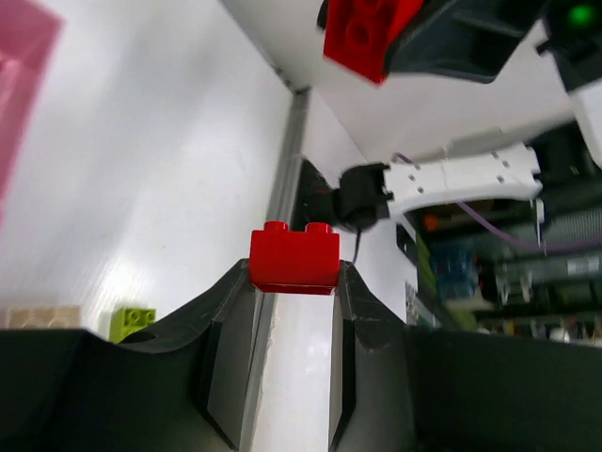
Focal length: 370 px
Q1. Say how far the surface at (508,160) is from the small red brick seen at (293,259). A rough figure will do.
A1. 46 centimeters

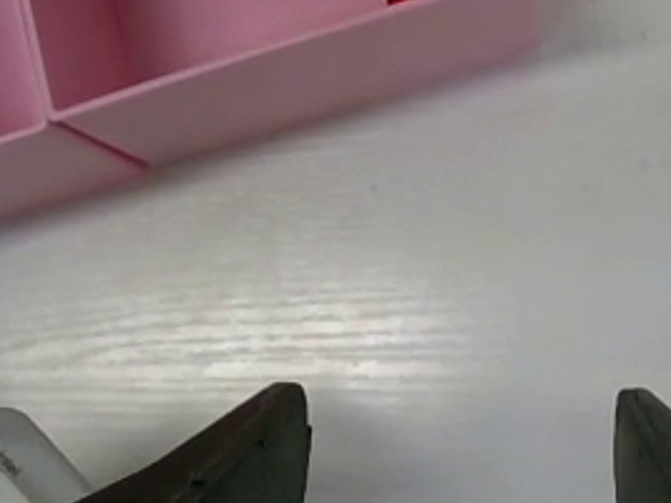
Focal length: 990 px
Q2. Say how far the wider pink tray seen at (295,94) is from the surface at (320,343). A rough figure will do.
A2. 9 centimeters

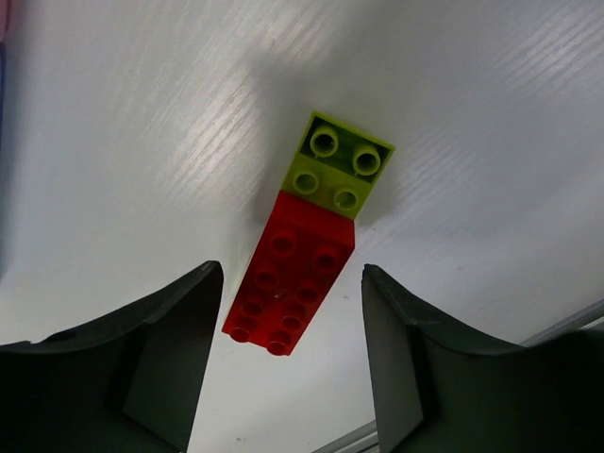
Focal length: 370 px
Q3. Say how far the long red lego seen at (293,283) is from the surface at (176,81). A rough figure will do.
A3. 9 centimeters

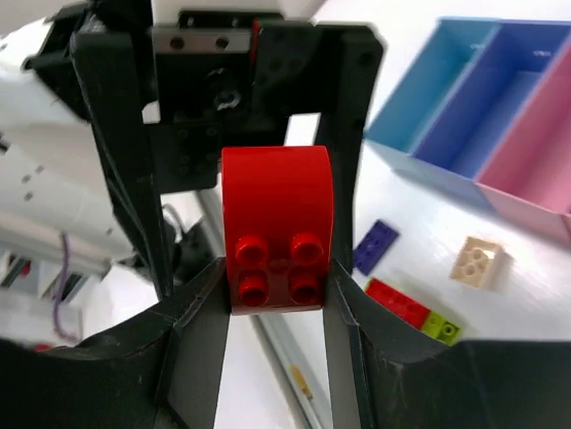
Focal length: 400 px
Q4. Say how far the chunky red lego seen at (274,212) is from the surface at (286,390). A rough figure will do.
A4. 41 centimeters

